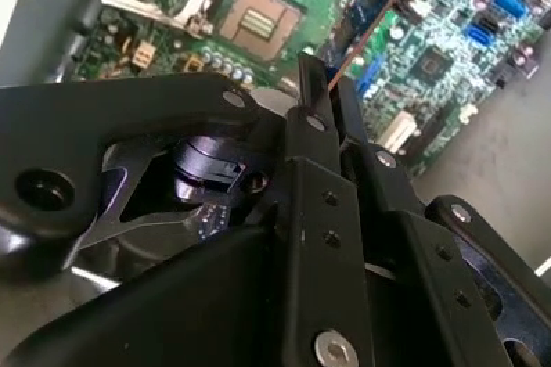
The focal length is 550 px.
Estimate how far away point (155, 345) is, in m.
0.061
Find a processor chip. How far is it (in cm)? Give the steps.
Position in the image: (260, 21)
Endpoints: (233, 7), (287, 39)
Apparent span = sqrt((287 - 233)^2 + (39 - 7)^2) = 63 px
Physical span: about 3.9 cm
Depth = focal length * physical span / apparent span = 550 * 3.9 / 63 = 34.0 cm
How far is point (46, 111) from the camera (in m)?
0.082
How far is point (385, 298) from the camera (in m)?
0.086
